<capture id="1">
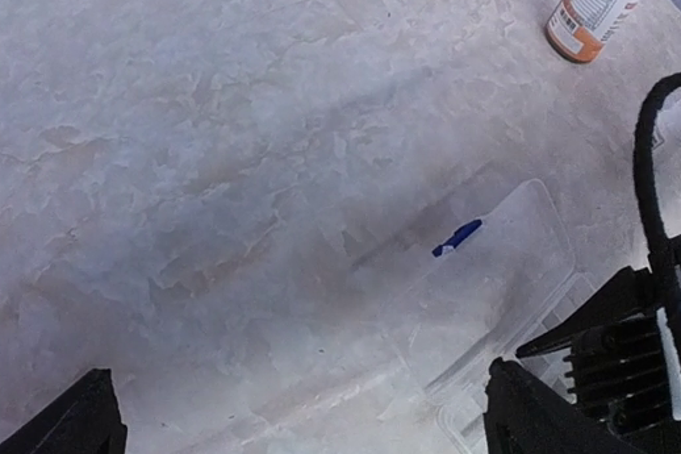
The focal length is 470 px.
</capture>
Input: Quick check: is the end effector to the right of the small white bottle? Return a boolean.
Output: False
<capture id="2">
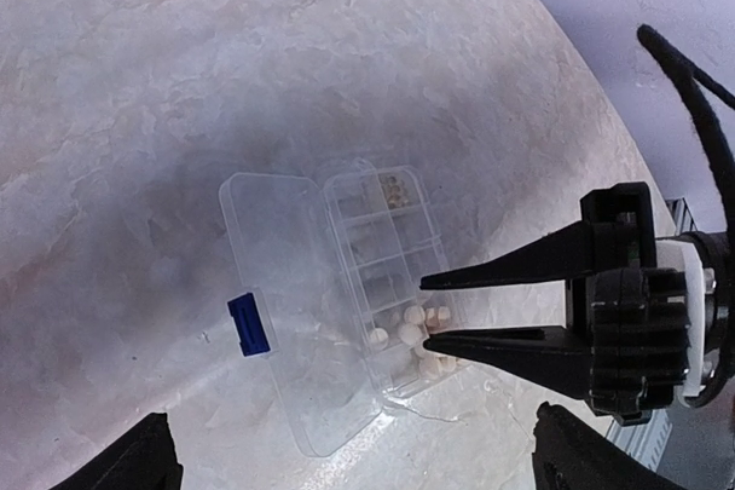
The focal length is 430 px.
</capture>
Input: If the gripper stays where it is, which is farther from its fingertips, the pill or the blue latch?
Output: The pill
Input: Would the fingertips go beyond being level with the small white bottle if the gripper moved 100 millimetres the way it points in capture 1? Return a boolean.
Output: False
